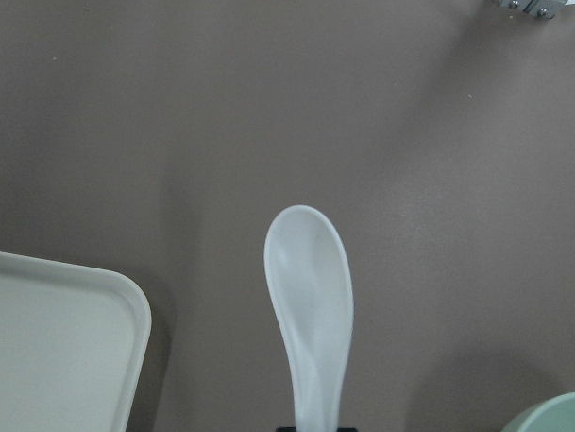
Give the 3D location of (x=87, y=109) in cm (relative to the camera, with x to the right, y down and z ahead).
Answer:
(-15.0, -8.0, 32.9)

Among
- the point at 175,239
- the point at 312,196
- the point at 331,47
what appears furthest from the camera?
the point at 331,47

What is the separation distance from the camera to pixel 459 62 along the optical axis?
1.366ft

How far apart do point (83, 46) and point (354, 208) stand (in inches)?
9.88

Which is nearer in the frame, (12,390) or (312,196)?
(12,390)

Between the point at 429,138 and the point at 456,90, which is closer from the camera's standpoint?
the point at 429,138

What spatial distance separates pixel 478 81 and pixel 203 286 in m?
0.314

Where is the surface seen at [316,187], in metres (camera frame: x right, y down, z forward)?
(0.022, -0.022, 0.337)

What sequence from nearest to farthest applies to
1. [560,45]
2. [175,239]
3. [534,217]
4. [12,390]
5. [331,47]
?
[12,390]
[175,239]
[534,217]
[331,47]
[560,45]

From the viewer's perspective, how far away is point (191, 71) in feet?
1.179

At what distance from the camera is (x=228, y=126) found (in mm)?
345

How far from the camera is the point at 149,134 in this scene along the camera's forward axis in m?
0.330

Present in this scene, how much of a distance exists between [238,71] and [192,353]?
22.7 centimetres

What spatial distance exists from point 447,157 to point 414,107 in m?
0.054

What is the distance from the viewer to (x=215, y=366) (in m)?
0.275

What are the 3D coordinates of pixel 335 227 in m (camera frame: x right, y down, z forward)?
(0.036, 0.008, 0.327)

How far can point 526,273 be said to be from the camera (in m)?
0.340

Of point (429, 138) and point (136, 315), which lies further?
point (429, 138)

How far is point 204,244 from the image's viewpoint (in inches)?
11.97

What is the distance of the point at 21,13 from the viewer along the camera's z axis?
1.157 ft

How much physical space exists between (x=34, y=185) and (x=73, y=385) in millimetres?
136

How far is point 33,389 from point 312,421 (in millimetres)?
180

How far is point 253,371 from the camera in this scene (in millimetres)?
278
